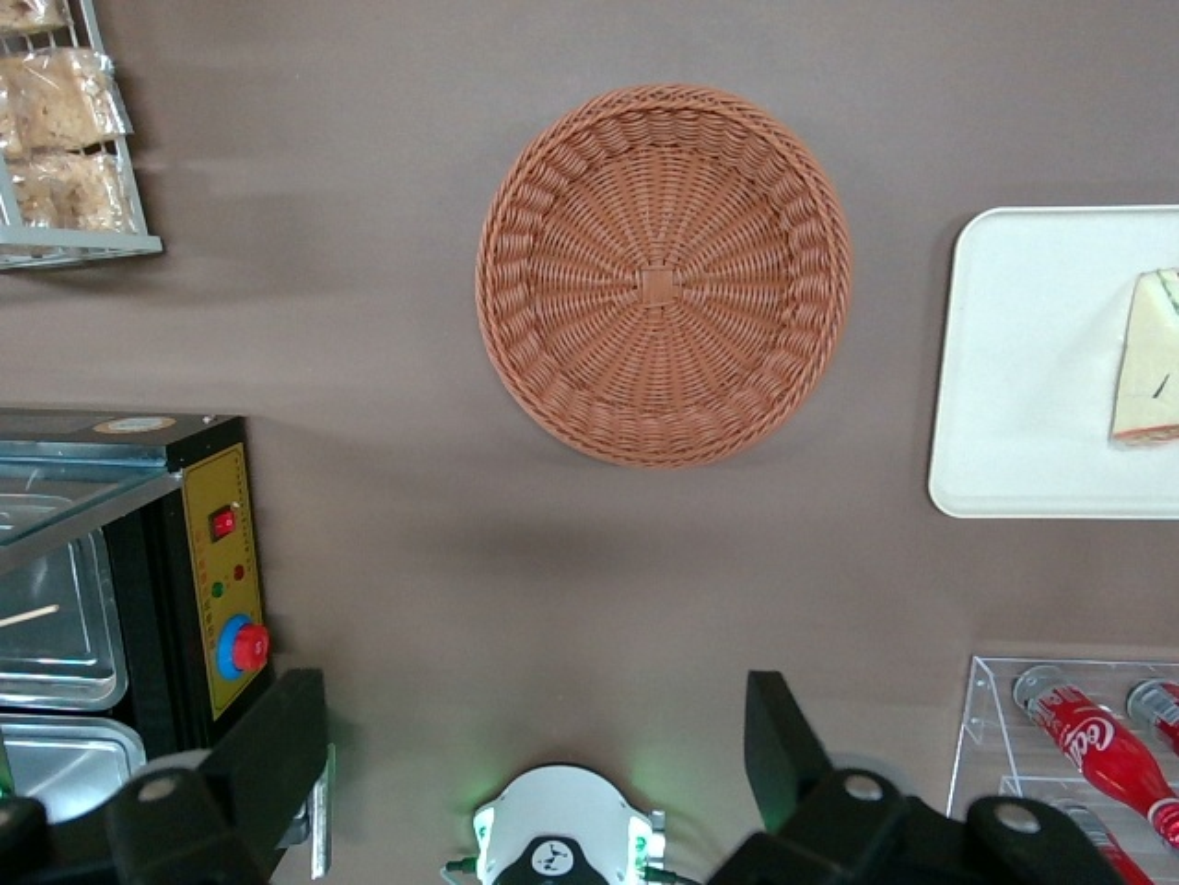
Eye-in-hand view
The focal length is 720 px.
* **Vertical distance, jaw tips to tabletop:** 48.6 cm
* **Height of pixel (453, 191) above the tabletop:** 0.0 cm
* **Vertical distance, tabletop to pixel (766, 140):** 5.6 cm
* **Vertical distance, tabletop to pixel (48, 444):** 11.8 cm
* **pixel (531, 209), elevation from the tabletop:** 3.0 cm
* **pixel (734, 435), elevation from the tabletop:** 5.1 cm
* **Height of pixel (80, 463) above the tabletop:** 12.4 cm
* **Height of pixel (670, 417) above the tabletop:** 1.9 cm
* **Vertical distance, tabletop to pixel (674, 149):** 1.5 cm
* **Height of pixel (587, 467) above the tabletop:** 0.0 cm
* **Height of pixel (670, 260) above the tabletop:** 1.5 cm
